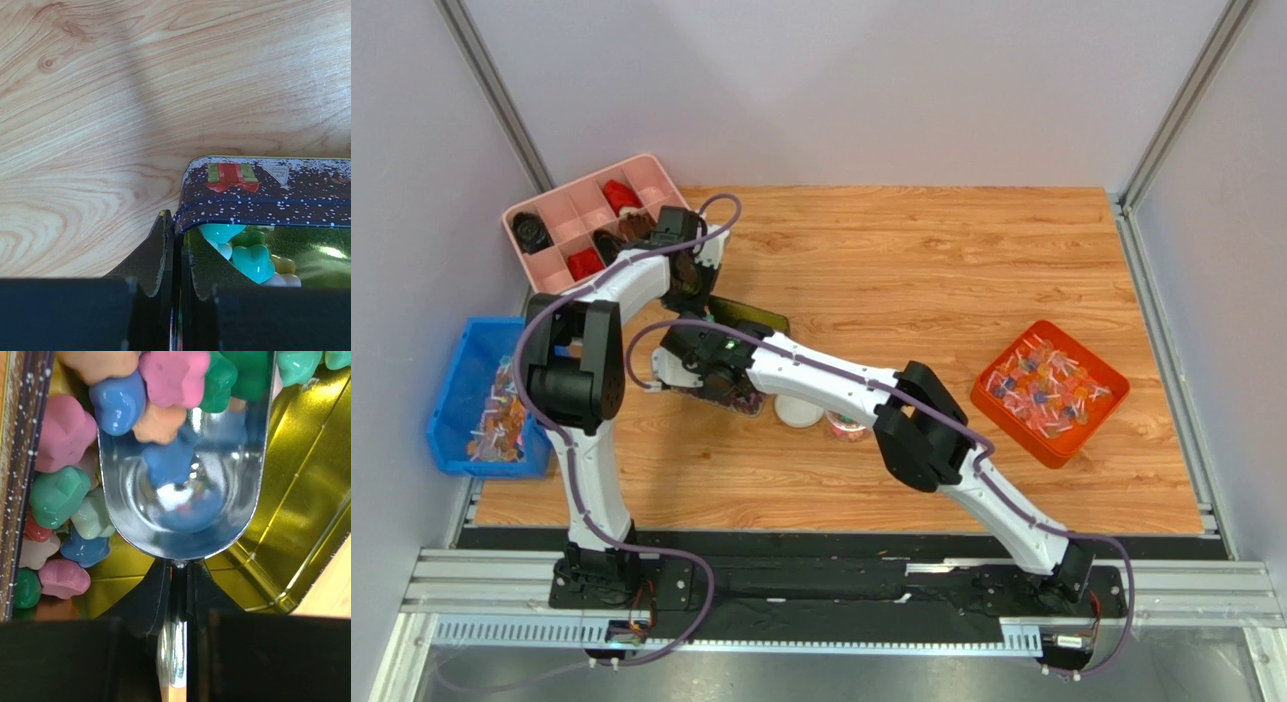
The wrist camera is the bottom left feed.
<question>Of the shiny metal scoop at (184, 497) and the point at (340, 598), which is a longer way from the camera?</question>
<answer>The point at (340, 598).</answer>
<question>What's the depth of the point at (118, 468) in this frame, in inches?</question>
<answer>4.5 in.</answer>
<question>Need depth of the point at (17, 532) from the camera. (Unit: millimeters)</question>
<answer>80 mm.</answer>
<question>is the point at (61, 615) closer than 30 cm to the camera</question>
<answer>Yes.</answer>
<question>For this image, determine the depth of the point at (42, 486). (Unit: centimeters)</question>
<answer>10.4 cm.</answer>
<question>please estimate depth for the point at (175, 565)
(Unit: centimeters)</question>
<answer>11.8 cm.</answer>
